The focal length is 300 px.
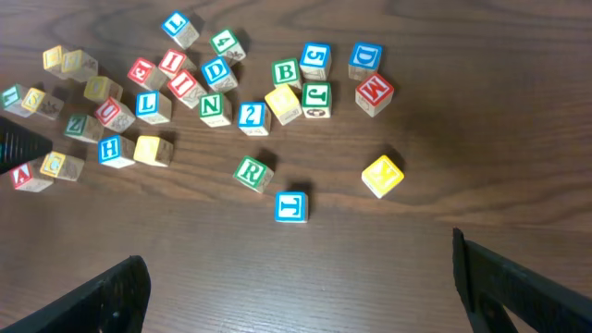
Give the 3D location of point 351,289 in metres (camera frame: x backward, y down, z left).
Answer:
(-0.308, 0.129, -0.060)

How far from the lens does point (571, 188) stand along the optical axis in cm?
29.2

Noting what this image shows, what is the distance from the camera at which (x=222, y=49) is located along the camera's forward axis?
371 millimetres

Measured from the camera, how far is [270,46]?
0.394 meters

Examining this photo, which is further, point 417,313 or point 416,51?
point 416,51

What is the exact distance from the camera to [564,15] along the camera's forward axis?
33.3 centimetres

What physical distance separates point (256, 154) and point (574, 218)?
1.084 feet

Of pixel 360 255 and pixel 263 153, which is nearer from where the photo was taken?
pixel 360 255

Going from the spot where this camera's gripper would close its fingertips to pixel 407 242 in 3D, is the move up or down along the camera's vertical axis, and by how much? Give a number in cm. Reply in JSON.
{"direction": "down", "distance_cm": 4.5}

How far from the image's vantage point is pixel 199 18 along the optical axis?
42.8 centimetres

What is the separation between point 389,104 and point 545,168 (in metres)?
0.168

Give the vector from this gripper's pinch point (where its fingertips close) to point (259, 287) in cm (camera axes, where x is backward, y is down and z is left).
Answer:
(-23.1, 9.8, 3.6)

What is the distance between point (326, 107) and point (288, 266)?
7.02 inches

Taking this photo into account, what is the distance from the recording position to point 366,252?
31.4 cm

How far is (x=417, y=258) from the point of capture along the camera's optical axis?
11.95 inches

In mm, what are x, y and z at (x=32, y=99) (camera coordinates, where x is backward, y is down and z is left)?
(-412, -91, 361)

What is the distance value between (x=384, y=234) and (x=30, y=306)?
44.1 centimetres

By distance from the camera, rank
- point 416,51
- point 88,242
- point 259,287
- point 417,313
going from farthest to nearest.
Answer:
point 88,242, point 416,51, point 259,287, point 417,313

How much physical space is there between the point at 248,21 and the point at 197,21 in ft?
0.255

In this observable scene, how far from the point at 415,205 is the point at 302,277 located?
14.1 cm

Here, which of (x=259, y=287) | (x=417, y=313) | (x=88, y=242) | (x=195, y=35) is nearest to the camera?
(x=417, y=313)

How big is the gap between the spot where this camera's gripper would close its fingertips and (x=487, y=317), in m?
0.055

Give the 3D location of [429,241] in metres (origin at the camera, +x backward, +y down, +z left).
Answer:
(-0.305, 0.078, -0.139)

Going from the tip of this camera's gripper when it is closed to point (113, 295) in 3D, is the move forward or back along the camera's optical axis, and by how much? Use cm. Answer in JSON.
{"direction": "back", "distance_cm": 1.8}

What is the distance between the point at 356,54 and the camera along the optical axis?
0.335 metres

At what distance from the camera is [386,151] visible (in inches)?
13.17

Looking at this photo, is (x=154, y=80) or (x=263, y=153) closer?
(x=263, y=153)
